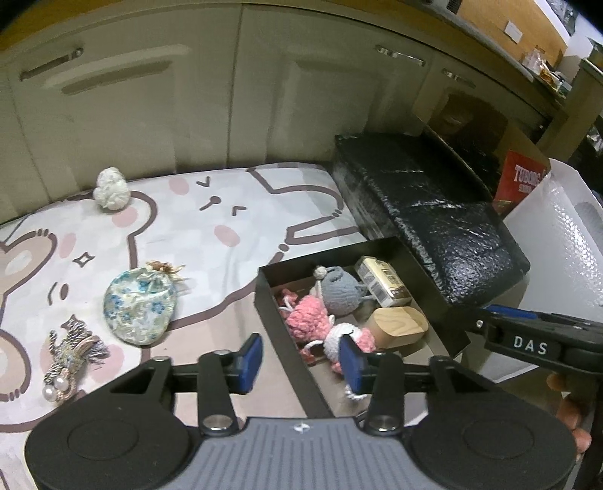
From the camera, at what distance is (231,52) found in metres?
0.283

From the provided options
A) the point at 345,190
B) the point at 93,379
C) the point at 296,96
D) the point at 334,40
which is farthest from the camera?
the point at 345,190

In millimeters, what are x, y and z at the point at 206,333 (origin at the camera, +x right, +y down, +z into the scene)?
(-106, 65, 292)

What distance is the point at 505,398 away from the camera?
0.059 m

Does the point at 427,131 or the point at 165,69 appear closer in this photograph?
the point at 165,69

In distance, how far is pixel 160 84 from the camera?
0.284 meters

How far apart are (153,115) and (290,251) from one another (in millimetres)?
289

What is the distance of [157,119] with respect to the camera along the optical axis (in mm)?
328

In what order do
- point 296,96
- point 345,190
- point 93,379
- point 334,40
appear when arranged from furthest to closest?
1. point 345,190
2. point 296,96
3. point 334,40
4. point 93,379

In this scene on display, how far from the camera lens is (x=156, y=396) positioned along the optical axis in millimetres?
68

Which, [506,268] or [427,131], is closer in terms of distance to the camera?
[506,268]

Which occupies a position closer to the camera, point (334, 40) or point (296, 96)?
point (334, 40)

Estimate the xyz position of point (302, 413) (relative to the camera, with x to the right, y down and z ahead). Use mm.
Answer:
(-1, 138, 257)

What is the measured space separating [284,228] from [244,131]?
6.96 inches

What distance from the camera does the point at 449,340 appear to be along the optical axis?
12.38 inches

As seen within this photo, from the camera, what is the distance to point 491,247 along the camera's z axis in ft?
1.264

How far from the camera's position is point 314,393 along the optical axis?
0.226m

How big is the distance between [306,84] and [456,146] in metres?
0.391

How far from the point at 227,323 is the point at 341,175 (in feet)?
1.043

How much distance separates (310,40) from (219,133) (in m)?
0.204

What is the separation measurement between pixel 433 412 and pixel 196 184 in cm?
45.1

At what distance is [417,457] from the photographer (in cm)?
4.7

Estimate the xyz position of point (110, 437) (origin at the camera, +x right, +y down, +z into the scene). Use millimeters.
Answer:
(-44, 38, 45)
